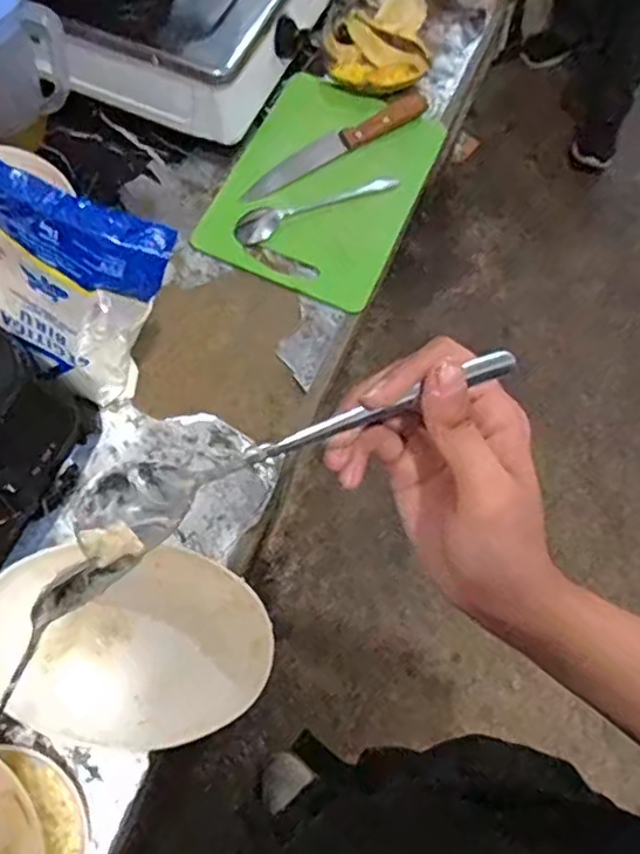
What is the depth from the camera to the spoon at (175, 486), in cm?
31.4
